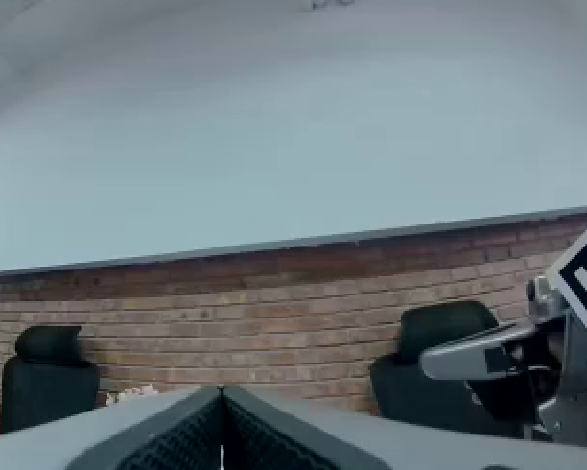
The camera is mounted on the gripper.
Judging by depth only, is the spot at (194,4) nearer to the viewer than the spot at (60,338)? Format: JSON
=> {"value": false}
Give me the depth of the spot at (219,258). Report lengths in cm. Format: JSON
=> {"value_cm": 114.4}
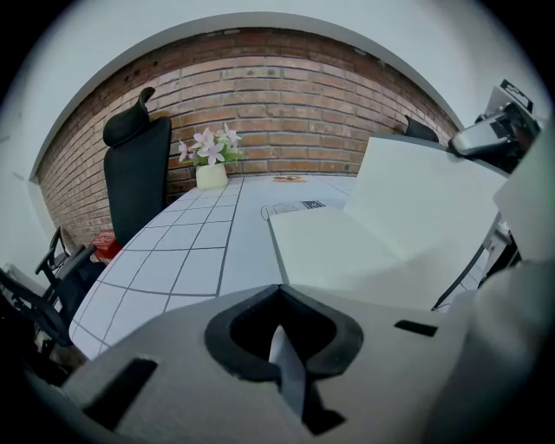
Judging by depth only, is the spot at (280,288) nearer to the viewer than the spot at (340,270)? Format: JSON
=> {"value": true}
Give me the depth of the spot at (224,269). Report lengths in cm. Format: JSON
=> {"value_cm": 13.2}
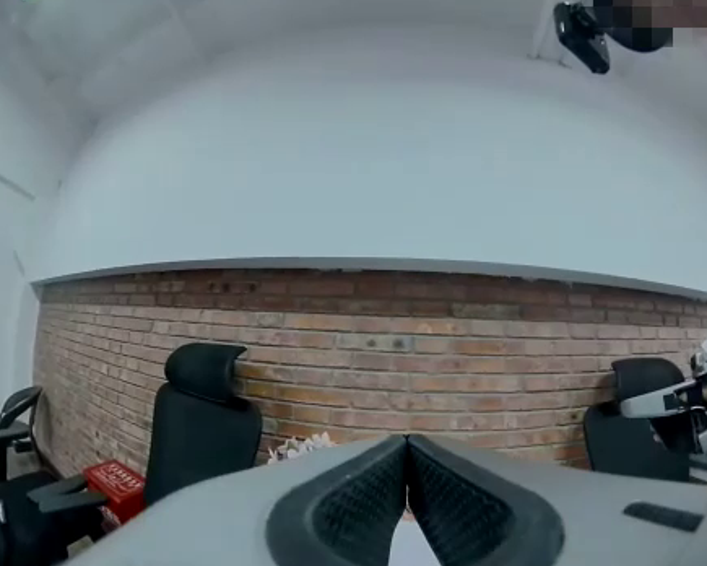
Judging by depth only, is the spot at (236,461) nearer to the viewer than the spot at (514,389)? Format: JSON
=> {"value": true}
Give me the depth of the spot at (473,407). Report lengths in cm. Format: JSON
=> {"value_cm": 61.7}
